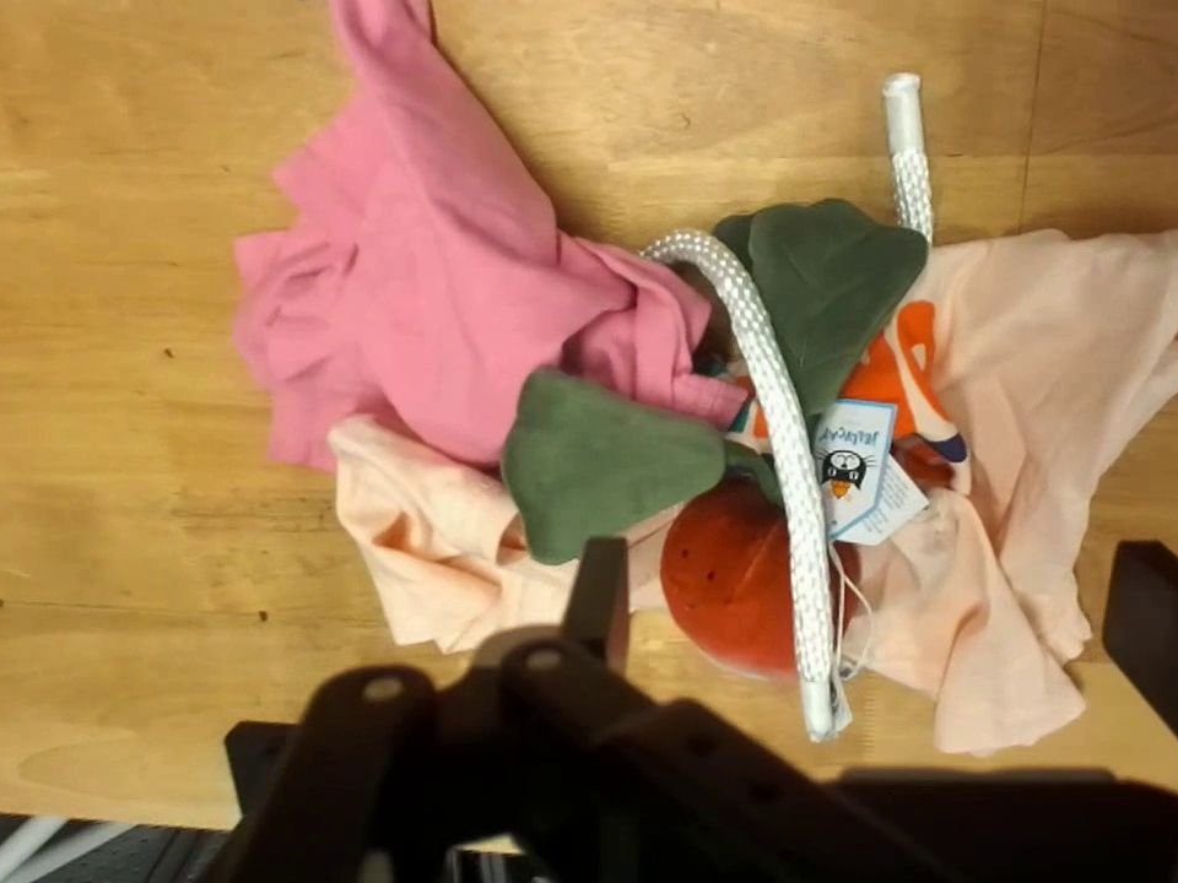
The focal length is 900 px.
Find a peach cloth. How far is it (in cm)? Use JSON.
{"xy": [1042, 357], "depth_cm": 34.7}
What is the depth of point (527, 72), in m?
0.363
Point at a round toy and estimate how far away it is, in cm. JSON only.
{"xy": [723, 581], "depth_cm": 34.3}
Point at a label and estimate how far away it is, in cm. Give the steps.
Location: (862, 431)
Edges: (856, 400), (880, 541)
Span in pixels = sqrt((880 - 856)**2 + (541 - 400)**2) = 143 px
Physical span ~ 5.4 cm
Distance = focal length * physical span / span in pixels = 900 * 5.4 / 143 = 34.0 cm
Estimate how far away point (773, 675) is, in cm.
35.6
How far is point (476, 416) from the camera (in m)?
0.323
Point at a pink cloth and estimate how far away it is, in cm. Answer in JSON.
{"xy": [441, 270], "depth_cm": 31.5}
